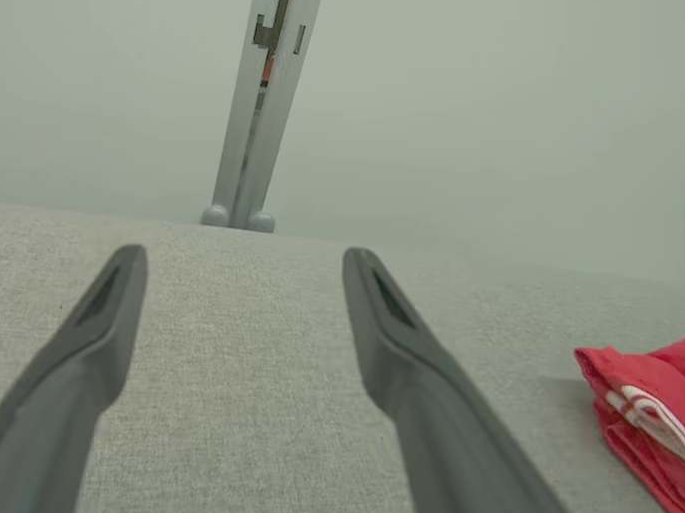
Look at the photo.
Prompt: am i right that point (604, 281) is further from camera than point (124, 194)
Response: no

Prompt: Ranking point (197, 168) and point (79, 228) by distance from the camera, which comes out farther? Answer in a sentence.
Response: Point (197, 168) sits farther back.

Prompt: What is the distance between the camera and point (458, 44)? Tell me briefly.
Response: About 67.5cm.

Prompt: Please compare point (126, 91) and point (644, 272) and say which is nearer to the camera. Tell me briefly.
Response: Closer: point (126, 91)

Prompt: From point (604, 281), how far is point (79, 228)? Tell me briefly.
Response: ~48.3cm

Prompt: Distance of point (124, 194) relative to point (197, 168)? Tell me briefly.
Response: approx 10.7cm

